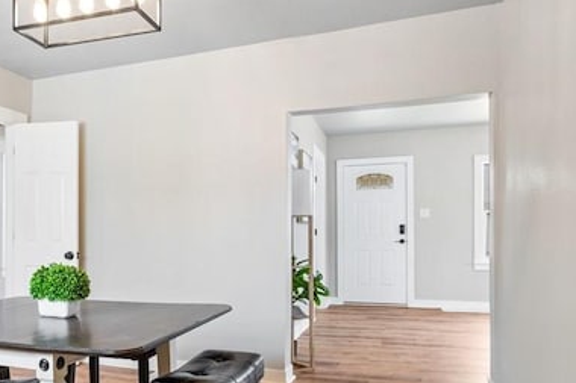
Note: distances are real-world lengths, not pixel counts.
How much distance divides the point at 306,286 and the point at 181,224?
1323 mm

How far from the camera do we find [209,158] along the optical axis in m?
3.88

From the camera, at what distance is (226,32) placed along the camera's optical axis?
11.7 ft

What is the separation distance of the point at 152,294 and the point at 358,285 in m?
4.18

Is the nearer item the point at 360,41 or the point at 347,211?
the point at 360,41

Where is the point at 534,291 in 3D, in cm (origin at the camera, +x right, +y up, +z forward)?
(115, -48, 247)

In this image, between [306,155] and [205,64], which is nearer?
[205,64]

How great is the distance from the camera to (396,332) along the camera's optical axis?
5.54 m

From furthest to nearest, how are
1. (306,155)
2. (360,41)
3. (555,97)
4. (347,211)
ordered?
(347,211), (306,155), (360,41), (555,97)

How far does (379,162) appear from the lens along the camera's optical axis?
7580 mm

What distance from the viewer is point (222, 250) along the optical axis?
3.81m

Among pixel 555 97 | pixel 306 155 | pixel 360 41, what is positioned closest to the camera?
pixel 555 97

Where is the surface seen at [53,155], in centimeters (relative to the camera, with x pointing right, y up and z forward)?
(-199, 31, 403)

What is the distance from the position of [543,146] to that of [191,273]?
2546 mm

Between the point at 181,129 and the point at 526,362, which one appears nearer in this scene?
the point at 526,362

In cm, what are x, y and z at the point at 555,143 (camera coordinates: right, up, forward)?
(108, 19, 219)

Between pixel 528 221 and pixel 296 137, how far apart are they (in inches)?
110

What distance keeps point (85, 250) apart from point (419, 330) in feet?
12.1

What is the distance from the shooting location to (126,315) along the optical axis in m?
2.04

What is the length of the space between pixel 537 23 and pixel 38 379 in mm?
2629

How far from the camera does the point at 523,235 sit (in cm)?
268

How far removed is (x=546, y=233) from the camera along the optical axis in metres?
2.30

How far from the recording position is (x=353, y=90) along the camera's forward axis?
365cm
